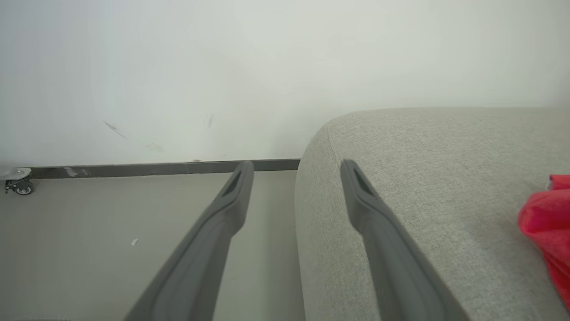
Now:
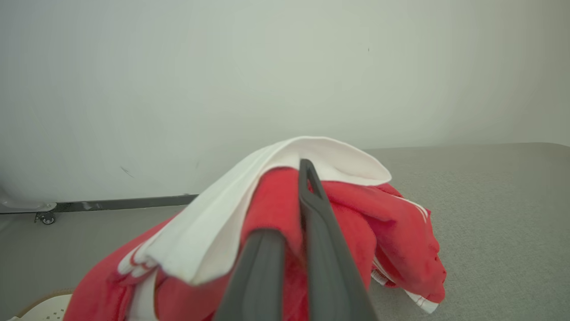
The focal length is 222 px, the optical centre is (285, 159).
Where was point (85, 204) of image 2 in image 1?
[69, 170]
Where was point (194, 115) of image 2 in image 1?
[203, 47]
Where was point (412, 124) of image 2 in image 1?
[514, 76]
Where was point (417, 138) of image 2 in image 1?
[513, 98]
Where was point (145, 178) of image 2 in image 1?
[140, 139]
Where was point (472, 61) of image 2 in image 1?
out of view
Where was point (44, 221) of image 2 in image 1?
[18, 191]
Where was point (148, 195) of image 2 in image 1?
[147, 161]
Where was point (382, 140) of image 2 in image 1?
[468, 97]
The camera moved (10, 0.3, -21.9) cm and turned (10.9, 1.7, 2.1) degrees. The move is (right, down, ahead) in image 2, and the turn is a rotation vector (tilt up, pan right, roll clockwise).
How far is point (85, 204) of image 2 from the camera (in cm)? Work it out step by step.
Match in image 1: (69, 170)
Lens distortion: too large to triangulate
Depth by eye ≈ 82.5 cm
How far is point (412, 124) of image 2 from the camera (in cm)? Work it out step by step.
Match in image 1: (514, 76)
Lens distortion: too large to triangulate
Depth by eye ≈ 81.2 cm
